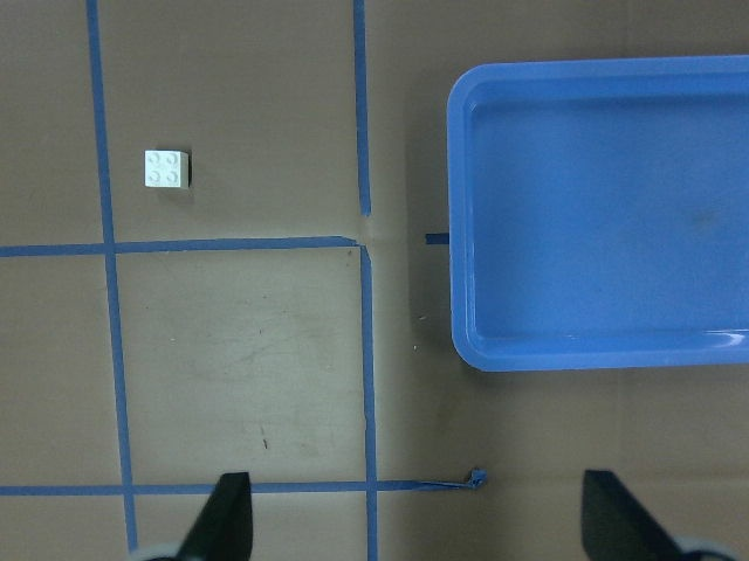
Query: How far does the camera sit from the tray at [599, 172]?
A: 101.3 centimeters
B: 49.3 centimeters
Result: B
Query: How much must you move, and which ways, to put your fingers on the white block?
A: 20.2 centimeters to the right; 12.4 centimeters up; 33.9 centimeters forward
B: 20.2 centimeters to the left; 12.4 centimeters down; 33.9 centimeters forward
C: 20.2 centimeters to the right; 12.4 centimeters down; 33.9 centimeters forward
D: 20.2 centimeters to the left; 12.4 centimeters up; 33.9 centimeters forward
Result: D
Query: What left-right and up-down translation of the end effector aligns it with the tray, leaving depth alone?
A: 18.7 centimeters to the right; 11.9 centimeters down
B: 18.7 centimeters to the right; 11.9 centimeters up
C: 18.7 centimeters to the left; 11.9 centimeters down
D: 18.7 centimeters to the left; 11.9 centimeters up
Result: B
